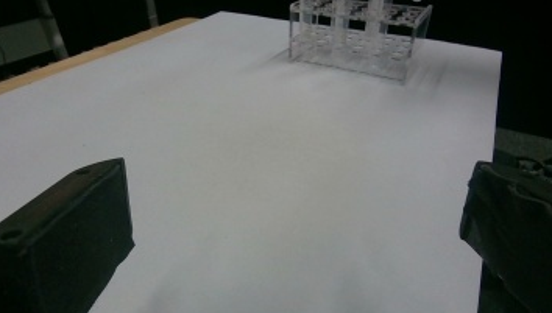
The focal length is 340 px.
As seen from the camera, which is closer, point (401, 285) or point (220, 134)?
point (401, 285)

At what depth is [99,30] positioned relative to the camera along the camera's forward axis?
2232 mm

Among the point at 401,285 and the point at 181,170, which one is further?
the point at 181,170

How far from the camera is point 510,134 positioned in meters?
1.30

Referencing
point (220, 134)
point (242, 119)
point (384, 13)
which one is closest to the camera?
point (220, 134)

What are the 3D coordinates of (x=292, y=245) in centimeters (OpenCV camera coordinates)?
(1.0, 5.6, 21.4)

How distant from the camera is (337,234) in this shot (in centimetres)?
22.1

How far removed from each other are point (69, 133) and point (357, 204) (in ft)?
0.90

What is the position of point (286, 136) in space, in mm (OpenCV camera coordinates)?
(9, -19, 317)

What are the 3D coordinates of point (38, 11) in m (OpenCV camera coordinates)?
(-1.099, -0.670, 1.517)

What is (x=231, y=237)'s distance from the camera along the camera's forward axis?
0.719 feet

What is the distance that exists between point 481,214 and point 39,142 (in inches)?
13.81

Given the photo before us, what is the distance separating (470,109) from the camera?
14.08 inches

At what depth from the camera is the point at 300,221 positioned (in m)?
0.23

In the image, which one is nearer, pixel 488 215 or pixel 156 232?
pixel 488 215

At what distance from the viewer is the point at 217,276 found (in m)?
0.20

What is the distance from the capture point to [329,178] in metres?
0.27

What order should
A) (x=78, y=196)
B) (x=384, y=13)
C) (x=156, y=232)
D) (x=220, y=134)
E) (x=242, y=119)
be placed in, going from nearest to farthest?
(x=78, y=196) < (x=156, y=232) < (x=220, y=134) < (x=242, y=119) < (x=384, y=13)

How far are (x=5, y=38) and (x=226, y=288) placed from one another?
6.017 feet

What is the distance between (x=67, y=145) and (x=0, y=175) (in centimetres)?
5.5

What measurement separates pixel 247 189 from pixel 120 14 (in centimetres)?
254.2

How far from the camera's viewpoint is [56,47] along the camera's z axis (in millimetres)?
1591

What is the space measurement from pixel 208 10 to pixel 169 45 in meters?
1.02
